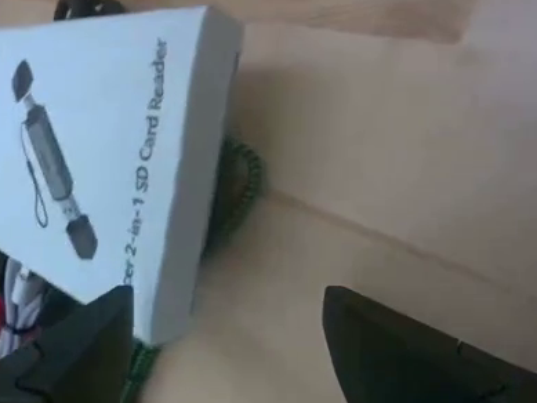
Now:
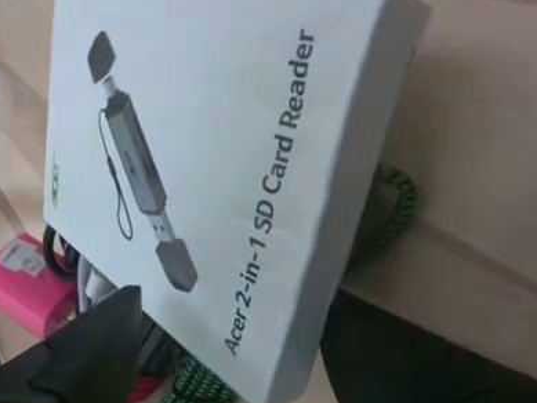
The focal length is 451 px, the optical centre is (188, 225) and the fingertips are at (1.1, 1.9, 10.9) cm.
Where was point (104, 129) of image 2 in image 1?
[24, 137]
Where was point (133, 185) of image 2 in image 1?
[47, 178]
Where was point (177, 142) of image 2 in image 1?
[79, 136]
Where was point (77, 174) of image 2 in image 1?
[3, 182]
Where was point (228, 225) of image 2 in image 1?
[117, 193]
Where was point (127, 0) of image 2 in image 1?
[42, 36]
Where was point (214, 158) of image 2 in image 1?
[106, 142]
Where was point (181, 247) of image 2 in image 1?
[85, 221]
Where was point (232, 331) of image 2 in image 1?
[124, 280]
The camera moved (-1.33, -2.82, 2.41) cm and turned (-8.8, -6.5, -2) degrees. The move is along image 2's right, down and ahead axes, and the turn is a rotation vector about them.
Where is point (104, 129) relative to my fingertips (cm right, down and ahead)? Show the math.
Same point in image 1: (24, 137)
Lens distortion: small
With the camera's turn undone = (24, 137) rotated by (8.8, 6.5, 2) degrees = (79, 62)
Shift in y = 62 − 129 = -67 px
Pixels from centre = 62 − 225 = -163 px
Depth = (focal length × move down − pixels from centre × move ahead) ÷ shift = (451 × (-2.82) − (-163) × 2.41) ÷ (-67) = (-1271.82 − (-392.83)) ÷ (-67) = -878.99 ÷ (-67) = 13.1 cm
Right of the camera = (x − centre x) × depth ÷ focal length = (104 − 188) × 13.1 ÷ 451 = -2.4 cm
Down from the camera = (y − centre y) × depth ÷ focal length = (129 − 225) × 13.1 ÷ 451 = -2.8 cm
From the fingertips = (right, down, depth) − fingertips = (-2.4, -2.8, 13.1) − (1.1, 1.9, 10.9) = (-3.5, -4.7, 2.2) cm
Between the fingers? no
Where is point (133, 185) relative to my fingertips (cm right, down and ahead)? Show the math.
Same point in image 1: (47, 178)
Lens distortion: small
With the camera's turn undone = (47, 178) rotated by (8.8, 6.5, 2) degrees = (101, 105)
Shift in y = 105 − 185 = -80 px
Pixels from centre = 105 − 225 = -120 px
Depth = (focal length × move down − pixels from centre × move ahead) ÷ shift = (451 × (-2.82) − (-120) × 2.41) ÷ (-80) = (-1271.82 − (-289.2)) ÷ (-80) = -982.62 ÷ (-80) = 12.3 cm
Right of the camera = (x − centre x) × depth ÷ focal length = (133 − 188) × 12.3 ÷ 451 = -1.5 cm
Down from the camera = (y − centre y) × depth ÷ focal length = (185 − 225) × 12.3 ÷ 451 = -1.1 cm
From the fingertips = (right, down, depth) − fingertips = (-1.5, -1.1, 12.3) − (1.1, 1.9, 10.9) = (-2.6, -3.0, 1.4) cm
Between the fingers? no
